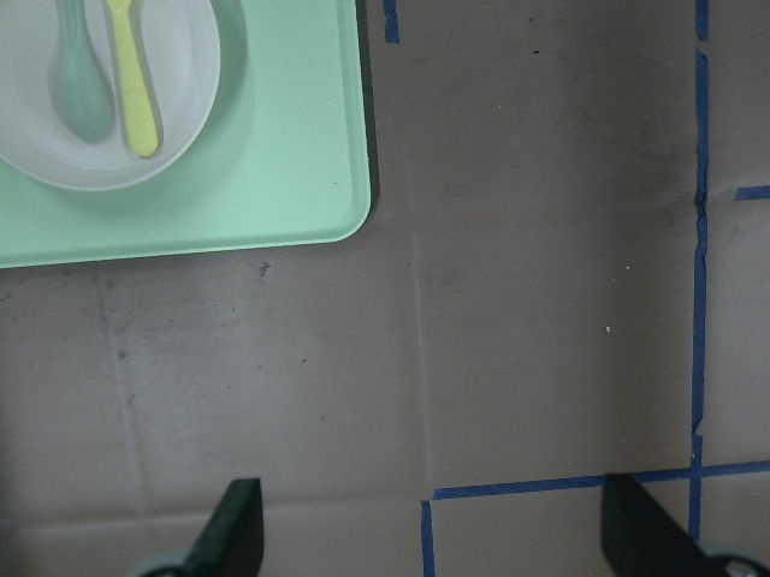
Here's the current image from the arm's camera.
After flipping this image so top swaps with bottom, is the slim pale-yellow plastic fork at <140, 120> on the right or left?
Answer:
Left.
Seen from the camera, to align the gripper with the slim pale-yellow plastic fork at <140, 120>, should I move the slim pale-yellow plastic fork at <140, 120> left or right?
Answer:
Right.
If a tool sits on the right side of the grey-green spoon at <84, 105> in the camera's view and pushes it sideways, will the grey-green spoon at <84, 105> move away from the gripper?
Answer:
Yes.
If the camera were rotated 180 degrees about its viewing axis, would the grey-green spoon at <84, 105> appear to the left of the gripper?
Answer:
No.
